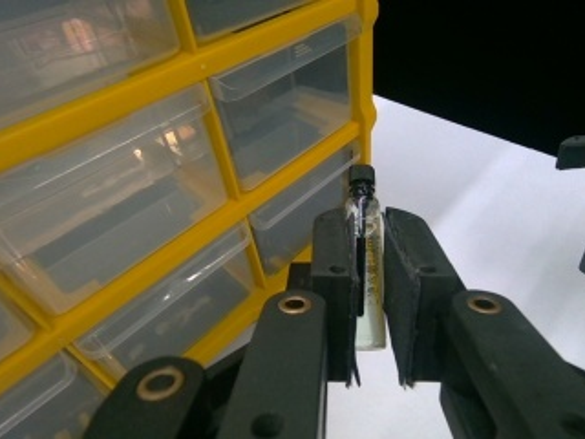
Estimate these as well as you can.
how much behind pixel [236, 37] is pixel [342, 116]
No need to be exact. Don't use digits.
Answer:
Nine centimetres
how much behind pixel [22, 284] is pixel [267, 282]
No need to be exact. Don't use digits.
Answer:
Fourteen centimetres
how much behind pixel [214, 53] is pixel [141, 337]
No need to be exact. Don't use digits.
Answer:
Six centimetres
Is pixel [487, 187] less than 30 centimetres out from the lens?
Answer:
No
From pixel [487, 187], how far is pixel [236, 37]? No need to be exact. Don't use digits.
Answer:
Thirty-two centimetres
